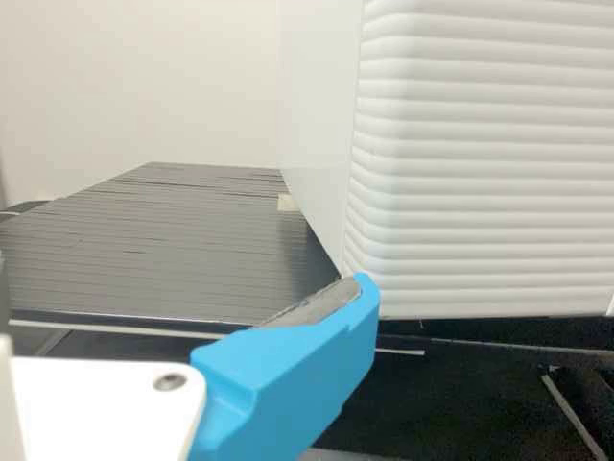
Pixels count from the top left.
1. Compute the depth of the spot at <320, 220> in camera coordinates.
Around 12 inches.
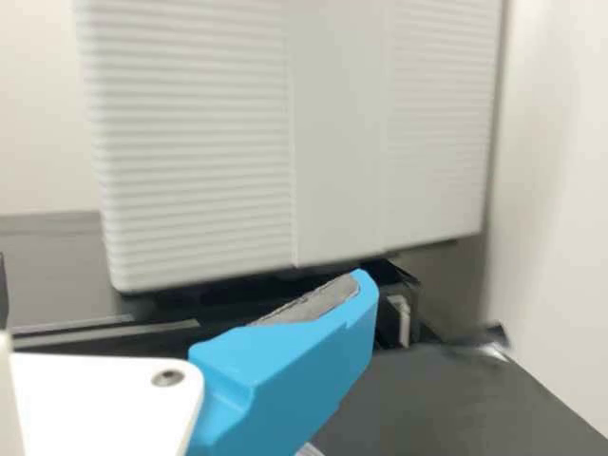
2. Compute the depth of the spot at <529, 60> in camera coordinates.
Around 14 inches.
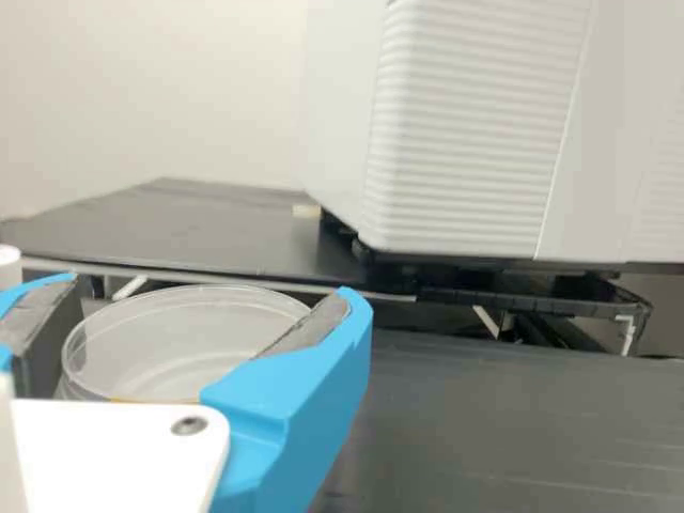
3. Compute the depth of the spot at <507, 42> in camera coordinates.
Around 12 inches.
